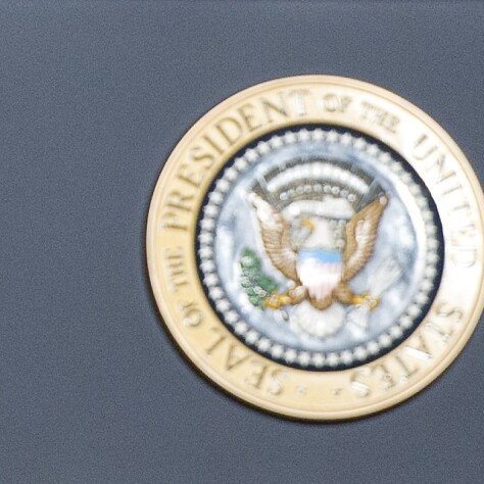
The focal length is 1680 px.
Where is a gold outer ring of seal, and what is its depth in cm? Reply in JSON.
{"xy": [256, 367], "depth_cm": 172.0}
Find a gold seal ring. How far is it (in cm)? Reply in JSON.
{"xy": [321, 246], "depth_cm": 174.1}
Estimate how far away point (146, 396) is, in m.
1.714
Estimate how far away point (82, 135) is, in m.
1.743
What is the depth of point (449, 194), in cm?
175.5
